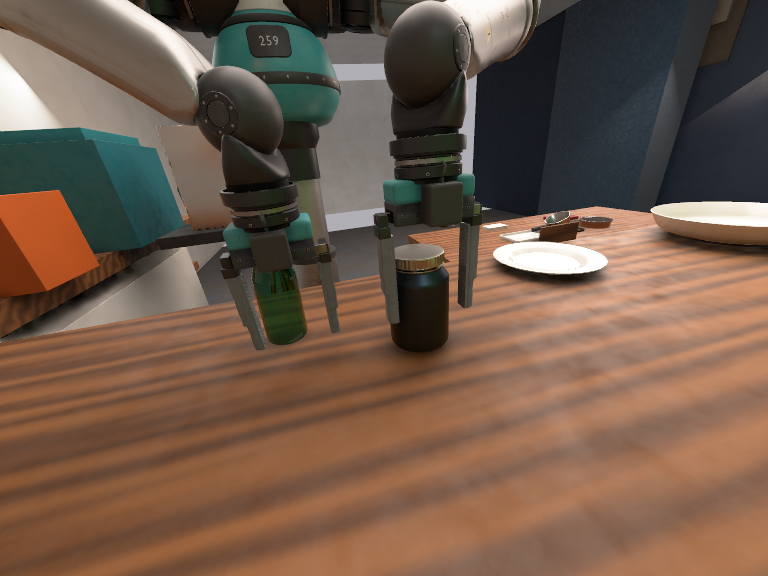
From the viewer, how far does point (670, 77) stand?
2826 millimetres

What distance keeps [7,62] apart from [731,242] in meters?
3.665

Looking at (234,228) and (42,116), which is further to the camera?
(42,116)

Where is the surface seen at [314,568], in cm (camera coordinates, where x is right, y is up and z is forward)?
(-4.2, -16.8, 16.7)

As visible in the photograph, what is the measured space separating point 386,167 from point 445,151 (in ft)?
27.094

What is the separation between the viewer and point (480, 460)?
0.218 m

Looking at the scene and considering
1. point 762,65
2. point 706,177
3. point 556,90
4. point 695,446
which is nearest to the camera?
point 695,446

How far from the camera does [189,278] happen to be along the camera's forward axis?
1564 millimetres

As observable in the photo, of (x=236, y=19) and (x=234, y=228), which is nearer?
(x=234, y=228)

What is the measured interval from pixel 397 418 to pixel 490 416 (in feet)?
0.277

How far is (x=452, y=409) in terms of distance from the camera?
26.3 cm

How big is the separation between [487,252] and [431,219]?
42.96 inches

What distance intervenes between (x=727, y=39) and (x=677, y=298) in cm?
437.5

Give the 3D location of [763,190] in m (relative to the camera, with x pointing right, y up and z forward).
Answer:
(3.606, 0.927, 2.645)

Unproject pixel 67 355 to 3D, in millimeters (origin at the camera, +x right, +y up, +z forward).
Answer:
(-460, -98, 405)

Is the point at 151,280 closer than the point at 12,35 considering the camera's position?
Yes

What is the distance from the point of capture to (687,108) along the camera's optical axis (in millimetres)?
3045

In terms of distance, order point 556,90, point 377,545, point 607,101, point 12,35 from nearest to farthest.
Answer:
point 377,545 → point 12,35 → point 607,101 → point 556,90

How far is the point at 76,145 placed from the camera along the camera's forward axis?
0.887 metres

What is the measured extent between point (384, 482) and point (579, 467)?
0.477 feet

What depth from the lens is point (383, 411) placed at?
268mm

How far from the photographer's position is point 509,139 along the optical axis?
18.545ft

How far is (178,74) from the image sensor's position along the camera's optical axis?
20.3cm
